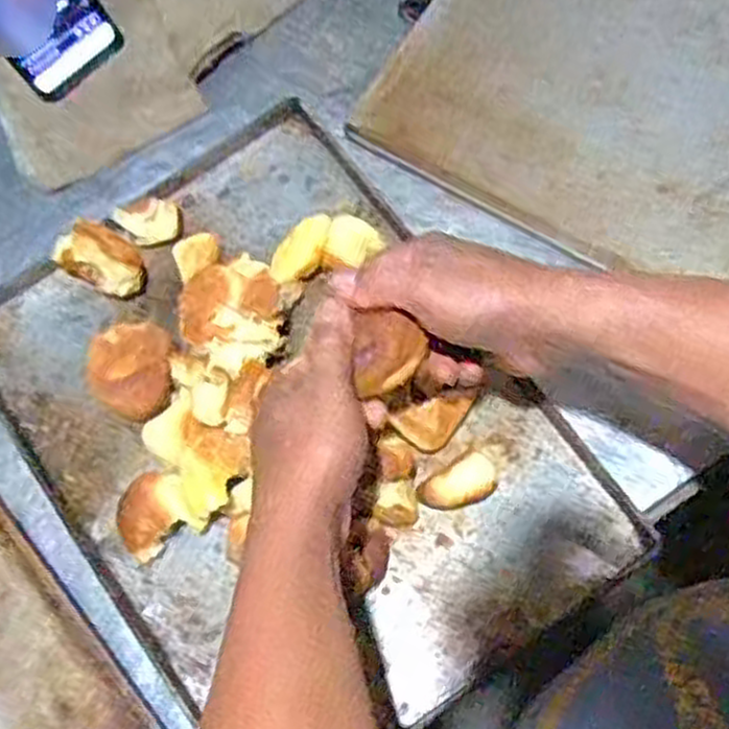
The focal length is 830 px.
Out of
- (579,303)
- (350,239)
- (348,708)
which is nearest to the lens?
(348,708)

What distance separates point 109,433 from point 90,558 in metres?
0.089

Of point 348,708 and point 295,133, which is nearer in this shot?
point 348,708

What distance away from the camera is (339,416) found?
1.434ft

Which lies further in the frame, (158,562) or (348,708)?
(158,562)

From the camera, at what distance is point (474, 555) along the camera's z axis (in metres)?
0.544

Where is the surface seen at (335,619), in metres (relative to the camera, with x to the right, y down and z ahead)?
(-0.013, 0.118, 0.370)

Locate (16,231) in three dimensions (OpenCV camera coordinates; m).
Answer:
(-0.262, -0.092, 0.693)

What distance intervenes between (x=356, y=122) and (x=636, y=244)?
9.27 inches

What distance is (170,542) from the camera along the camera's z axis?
57.1 cm

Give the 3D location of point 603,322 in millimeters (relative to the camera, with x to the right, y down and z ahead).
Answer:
(123, -19, 435)

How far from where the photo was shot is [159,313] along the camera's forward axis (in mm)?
657

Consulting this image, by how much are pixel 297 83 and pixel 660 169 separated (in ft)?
0.958

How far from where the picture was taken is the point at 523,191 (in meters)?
0.663

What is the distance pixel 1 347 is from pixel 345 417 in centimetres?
33.5

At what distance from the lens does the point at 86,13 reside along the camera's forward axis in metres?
0.708

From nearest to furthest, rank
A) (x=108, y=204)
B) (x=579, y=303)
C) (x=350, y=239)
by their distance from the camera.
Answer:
(x=579, y=303)
(x=350, y=239)
(x=108, y=204)

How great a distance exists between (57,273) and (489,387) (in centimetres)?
33.4

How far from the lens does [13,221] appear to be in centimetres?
69.5

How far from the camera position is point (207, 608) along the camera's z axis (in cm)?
54.9

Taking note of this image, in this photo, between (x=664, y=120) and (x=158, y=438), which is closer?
(x=158, y=438)

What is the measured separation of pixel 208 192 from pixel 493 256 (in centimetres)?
30.2

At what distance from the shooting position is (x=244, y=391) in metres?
0.579
